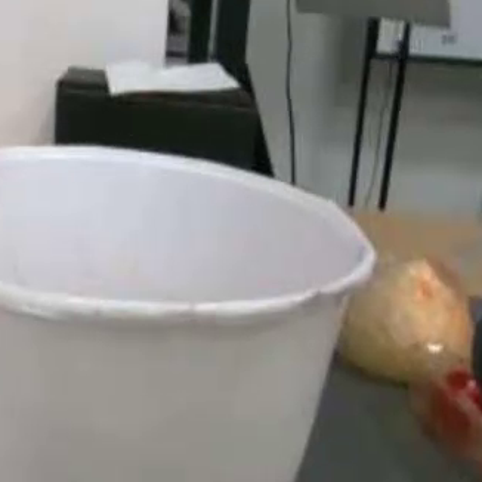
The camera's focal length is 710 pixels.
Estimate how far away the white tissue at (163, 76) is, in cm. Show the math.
Physical span ≈ 12.2 cm
Edges: (107, 78), (228, 75)
Apparent span = √((228 − 107)² + (78 − 75)²) = 121 px
Depth = focal length × physical span / apparent span = 710 × 12.2 / 121 = 71.6 cm
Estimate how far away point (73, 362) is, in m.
0.24
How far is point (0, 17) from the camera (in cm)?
77.7
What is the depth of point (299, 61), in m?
2.69
